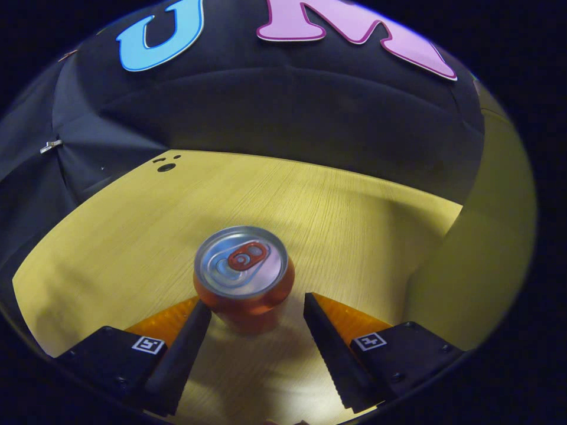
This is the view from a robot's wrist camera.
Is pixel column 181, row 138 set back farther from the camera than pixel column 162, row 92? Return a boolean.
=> true
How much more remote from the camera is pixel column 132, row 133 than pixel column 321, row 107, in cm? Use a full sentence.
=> The depth offset of pixel column 132, row 133 relative to pixel column 321, row 107 is 8.4 cm.
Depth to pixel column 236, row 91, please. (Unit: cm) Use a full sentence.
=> The z-distance from the camera to pixel column 236, row 91 is 20.8 cm.
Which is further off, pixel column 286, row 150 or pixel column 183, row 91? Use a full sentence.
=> Ranking pixel column 286, row 150 and pixel column 183, row 91 by depth, the farther comes out as pixel column 286, row 150.
